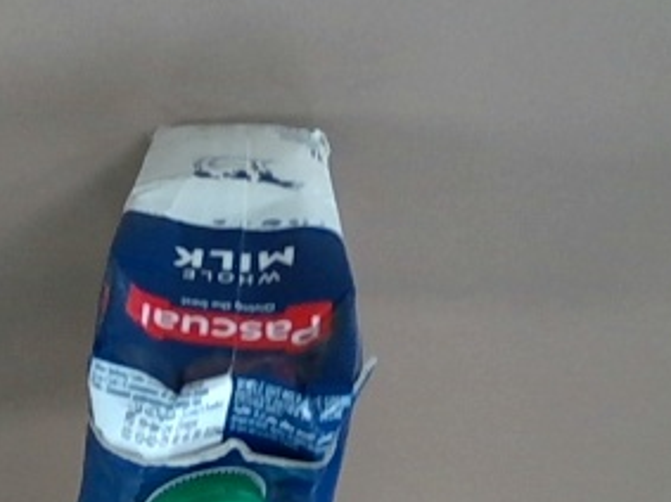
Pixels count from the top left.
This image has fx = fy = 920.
What's the camera depth reading for the surface at (32, 304) in millimeters?

Depth: 403 mm.

What's the camera depth reading for the milk near (219, 398) in millimeters?

Depth: 209 mm.

What's the camera depth reading for the surface at (183, 403) in millimeters?

Depth: 206 mm.

What's the camera depth reading for the surface at (380, 410) in millimeters?

Depth: 442 mm.

What's the camera depth reading for the surface at (224, 219) in millimeters?

Depth: 294 mm.

What's the camera depth reading for the surface at (456, 275) in millimeters?

Depth: 425 mm.

